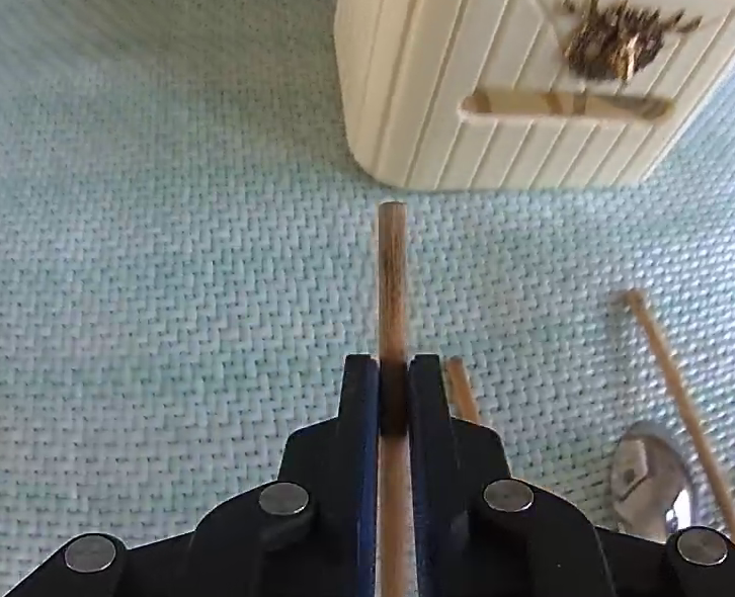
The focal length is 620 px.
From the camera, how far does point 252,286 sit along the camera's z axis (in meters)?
0.243

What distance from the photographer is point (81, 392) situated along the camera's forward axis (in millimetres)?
216

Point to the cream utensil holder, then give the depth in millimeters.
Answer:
[492, 81], 212 millimeters

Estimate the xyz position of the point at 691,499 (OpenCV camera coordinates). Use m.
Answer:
(0.130, 0.086, 0.221)

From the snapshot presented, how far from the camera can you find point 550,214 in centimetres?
27.7

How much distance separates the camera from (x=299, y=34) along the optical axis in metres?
0.309

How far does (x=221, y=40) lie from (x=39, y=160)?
0.113 meters

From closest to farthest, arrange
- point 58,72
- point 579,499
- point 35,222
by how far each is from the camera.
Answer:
point 579,499, point 35,222, point 58,72

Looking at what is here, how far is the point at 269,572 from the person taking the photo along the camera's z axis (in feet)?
0.232

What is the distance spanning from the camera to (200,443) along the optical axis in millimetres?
215

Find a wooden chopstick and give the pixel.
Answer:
[391,275]

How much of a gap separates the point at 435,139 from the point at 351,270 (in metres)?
0.063

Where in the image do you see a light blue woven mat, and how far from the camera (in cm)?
(86, 254), 23.9 cm

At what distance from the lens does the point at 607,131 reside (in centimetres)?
24.5

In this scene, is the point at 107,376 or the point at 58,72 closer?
the point at 107,376

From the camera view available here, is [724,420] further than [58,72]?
No

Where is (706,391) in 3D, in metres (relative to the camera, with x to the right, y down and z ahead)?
(0.149, 0.045, 0.248)

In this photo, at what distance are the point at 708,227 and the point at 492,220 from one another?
122mm

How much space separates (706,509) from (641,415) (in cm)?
5.1

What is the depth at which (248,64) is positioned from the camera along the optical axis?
0.294 metres

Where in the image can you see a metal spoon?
[645, 476]
